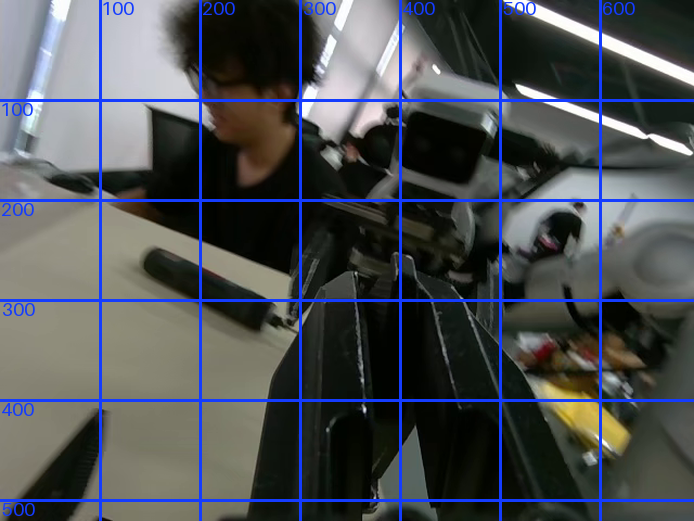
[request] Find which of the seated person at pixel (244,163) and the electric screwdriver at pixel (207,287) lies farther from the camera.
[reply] The seated person.
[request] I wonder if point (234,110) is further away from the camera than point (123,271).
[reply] Yes.
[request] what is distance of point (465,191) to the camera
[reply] 0.229 m.
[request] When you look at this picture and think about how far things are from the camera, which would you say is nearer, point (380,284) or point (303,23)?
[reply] Point (380,284).
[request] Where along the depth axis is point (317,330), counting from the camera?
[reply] 0.073 m.
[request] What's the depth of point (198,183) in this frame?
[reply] 0.917 m.
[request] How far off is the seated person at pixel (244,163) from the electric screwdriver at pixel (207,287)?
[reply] 0.432 m.
